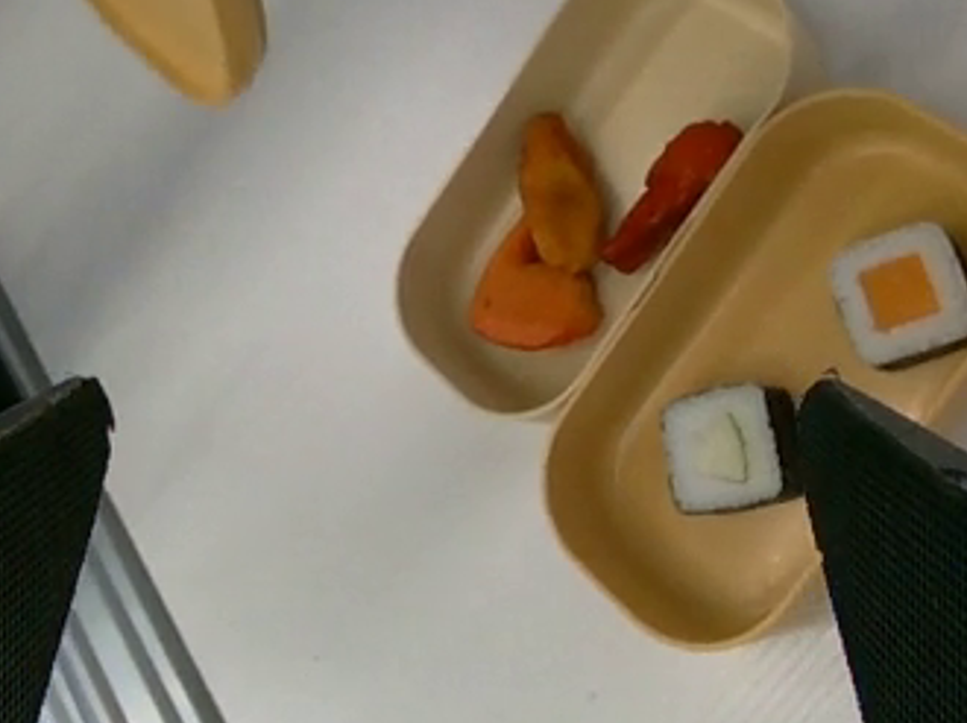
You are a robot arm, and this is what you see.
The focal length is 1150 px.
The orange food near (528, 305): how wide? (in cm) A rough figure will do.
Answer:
Around 5 cm, I'd say.
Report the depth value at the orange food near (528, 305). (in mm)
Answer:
Approximately 445 mm.
